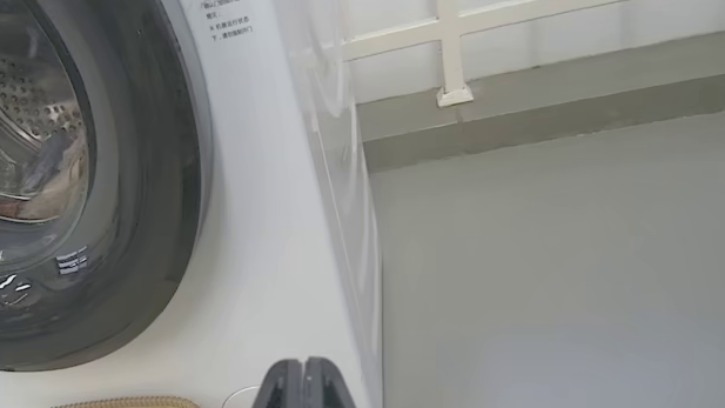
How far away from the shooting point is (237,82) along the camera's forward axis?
15.87 inches

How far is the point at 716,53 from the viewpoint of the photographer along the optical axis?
1.25m

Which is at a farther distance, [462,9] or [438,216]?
[462,9]

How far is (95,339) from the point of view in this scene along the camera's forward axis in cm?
45.6

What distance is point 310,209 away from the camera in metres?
0.45

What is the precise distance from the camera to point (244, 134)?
1.376ft

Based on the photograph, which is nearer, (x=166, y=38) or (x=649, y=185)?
(x=166, y=38)

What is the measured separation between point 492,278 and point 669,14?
815mm

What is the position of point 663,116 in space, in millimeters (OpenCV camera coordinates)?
(573, -160, 1210)

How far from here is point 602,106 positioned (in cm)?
120.8

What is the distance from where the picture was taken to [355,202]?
62.7 centimetres

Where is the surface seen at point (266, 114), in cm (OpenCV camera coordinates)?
(-6.7, -6.2, 41.3)

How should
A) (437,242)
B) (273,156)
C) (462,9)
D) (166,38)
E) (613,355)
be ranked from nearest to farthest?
(166,38) < (273,156) < (613,355) < (437,242) < (462,9)

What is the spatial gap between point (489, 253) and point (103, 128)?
0.64 meters

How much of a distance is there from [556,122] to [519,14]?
0.755 ft

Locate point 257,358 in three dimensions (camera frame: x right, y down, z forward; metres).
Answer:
(-0.095, 0.144, 0.516)

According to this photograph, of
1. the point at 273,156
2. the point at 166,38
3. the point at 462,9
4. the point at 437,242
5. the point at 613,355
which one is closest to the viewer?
the point at 166,38

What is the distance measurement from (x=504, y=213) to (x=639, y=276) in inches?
10.28

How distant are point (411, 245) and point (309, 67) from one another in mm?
525

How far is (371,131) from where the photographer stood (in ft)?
4.01

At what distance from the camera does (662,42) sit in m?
1.34

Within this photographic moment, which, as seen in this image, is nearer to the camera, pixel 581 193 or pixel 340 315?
pixel 340 315

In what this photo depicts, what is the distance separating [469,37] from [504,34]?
0.07m
